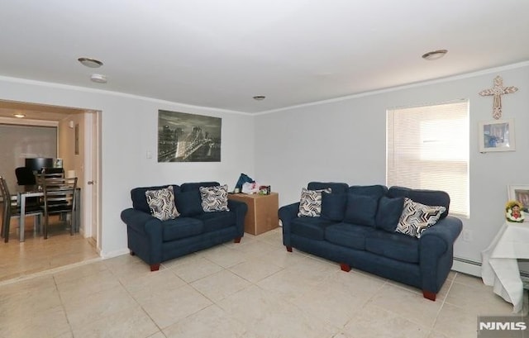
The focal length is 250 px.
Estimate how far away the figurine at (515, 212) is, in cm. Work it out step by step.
Edge pixels: (514, 200), (514, 222)
Physical size ~ 20.5 cm
Apparent size = 222 - 200 = 22 px
Depth = focal length * physical size / apparent size = 250 * 20.5 / 22 = 233.0 cm
